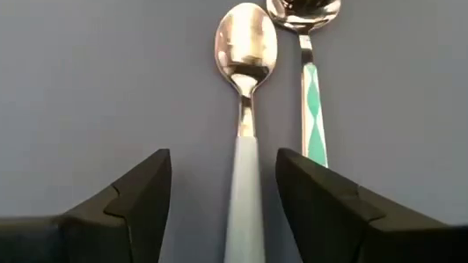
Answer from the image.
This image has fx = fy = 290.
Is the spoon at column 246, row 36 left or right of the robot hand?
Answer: right
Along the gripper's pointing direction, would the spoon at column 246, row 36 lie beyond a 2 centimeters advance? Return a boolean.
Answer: true
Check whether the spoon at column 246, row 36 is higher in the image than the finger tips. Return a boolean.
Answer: true
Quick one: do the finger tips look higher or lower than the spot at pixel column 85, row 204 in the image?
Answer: higher
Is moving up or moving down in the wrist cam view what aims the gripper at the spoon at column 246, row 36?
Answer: up
